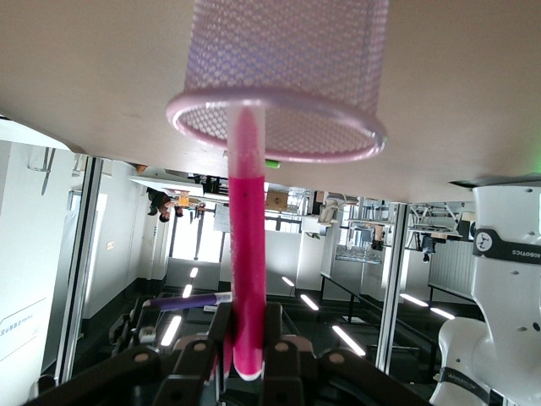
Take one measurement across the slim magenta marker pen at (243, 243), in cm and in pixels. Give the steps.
Real size: about 1.4 cm
Edge pixels: (231, 243), (264, 243)
Size in the image = 264 - 231 = 33 px
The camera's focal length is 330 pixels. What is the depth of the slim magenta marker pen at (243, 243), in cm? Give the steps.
Depth = focal length * real size / size in the image = 330 * 1.4 / 33 = 14.0 cm
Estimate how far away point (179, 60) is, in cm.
29.2
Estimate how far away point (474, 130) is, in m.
0.370
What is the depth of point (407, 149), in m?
0.486
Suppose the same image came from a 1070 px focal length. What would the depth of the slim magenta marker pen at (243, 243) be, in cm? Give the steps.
Depth = focal length * real size / size in the image = 1070 * 1.4 / 33 = 45.4 cm
